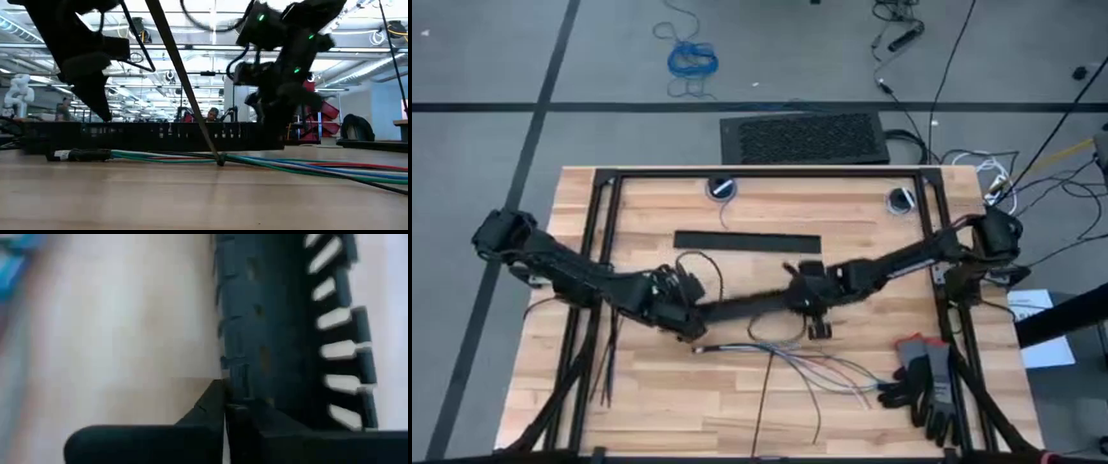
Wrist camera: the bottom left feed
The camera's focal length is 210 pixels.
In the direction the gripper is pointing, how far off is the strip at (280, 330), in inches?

0.7 in ahead.

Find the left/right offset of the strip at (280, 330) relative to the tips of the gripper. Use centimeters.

3.2 cm to the right or so.

